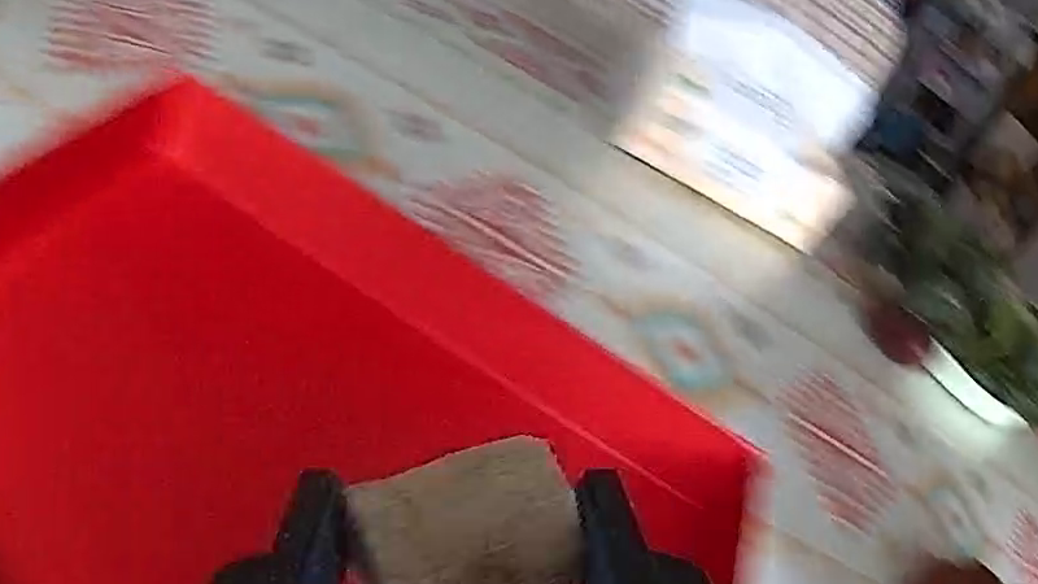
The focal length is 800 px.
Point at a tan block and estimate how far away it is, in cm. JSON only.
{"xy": [465, 561], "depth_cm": 10.5}
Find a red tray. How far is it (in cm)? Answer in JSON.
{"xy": [153, 318], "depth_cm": 22.0}
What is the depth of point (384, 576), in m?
0.104
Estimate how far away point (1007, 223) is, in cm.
291.1
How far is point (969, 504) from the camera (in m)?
0.365
